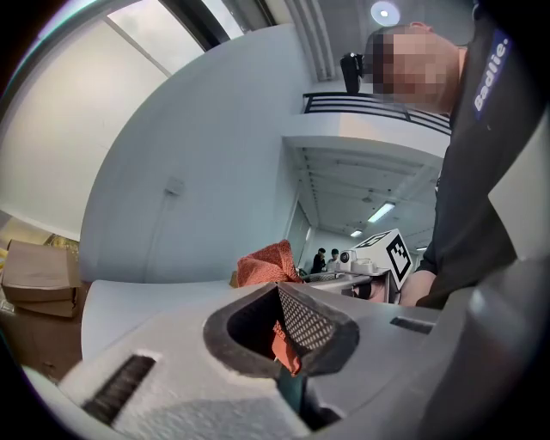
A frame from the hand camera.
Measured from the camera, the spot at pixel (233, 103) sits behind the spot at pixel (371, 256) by 0.540 meters.
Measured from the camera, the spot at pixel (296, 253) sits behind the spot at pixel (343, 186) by 1.689 meters.
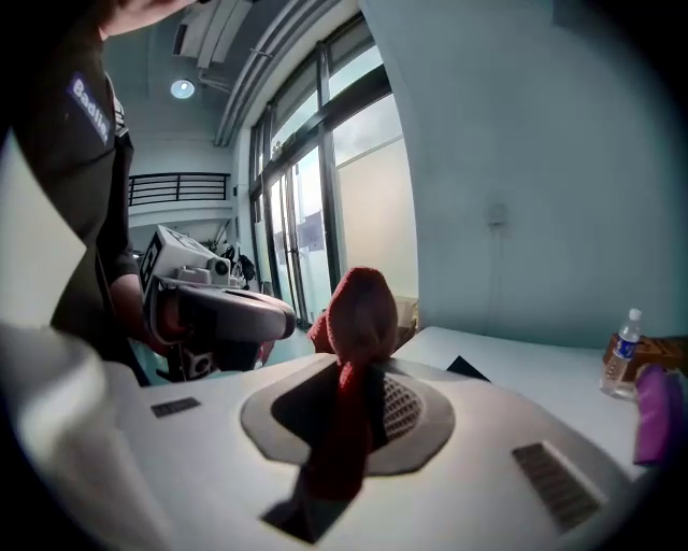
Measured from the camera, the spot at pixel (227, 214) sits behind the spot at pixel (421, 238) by 2.972 meters.
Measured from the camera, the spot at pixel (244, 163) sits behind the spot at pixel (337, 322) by 2.925 meters.
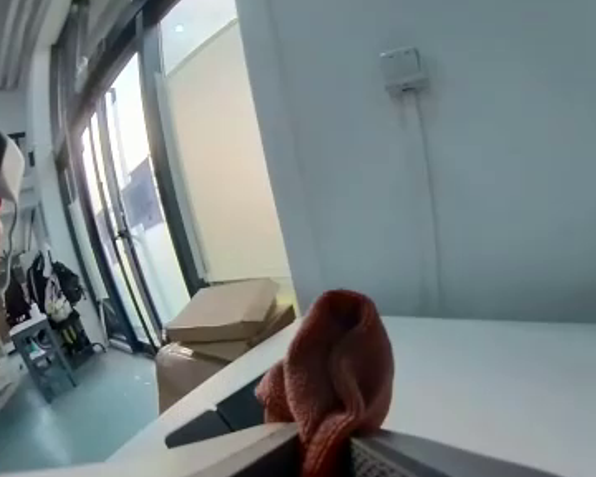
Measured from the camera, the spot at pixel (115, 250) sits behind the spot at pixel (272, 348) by 1.419 meters.
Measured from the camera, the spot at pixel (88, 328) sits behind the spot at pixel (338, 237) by 2.005 meters.
